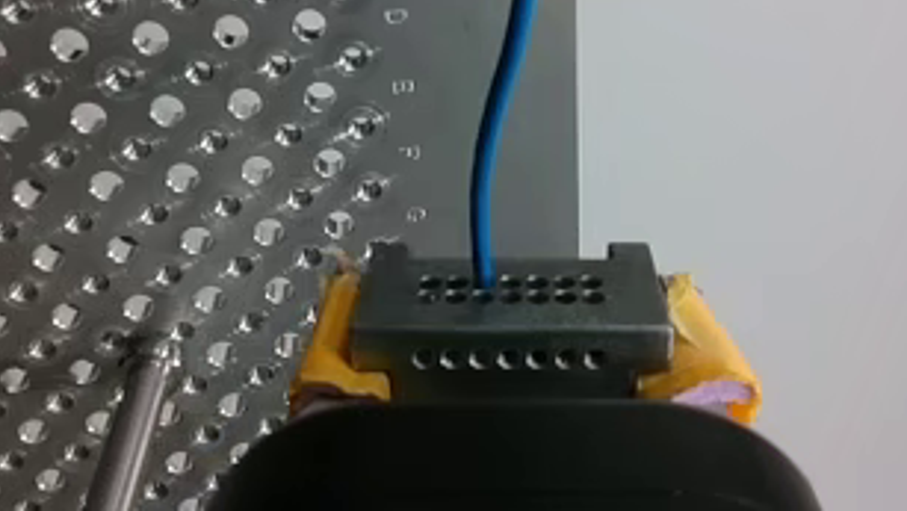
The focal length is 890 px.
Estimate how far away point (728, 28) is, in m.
0.893
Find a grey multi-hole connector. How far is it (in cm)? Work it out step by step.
Pixel: (556, 335)
Edges: (353, 323), (669, 323)
Span in pixels = 669 - 353 = 316 px
Physical span ≈ 4.0 cm
Distance from the camera = focal length × physical span / span in pixels = 890 × 4.0 / 316 = 11.3 cm
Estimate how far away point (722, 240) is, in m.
1.006
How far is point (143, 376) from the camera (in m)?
0.258
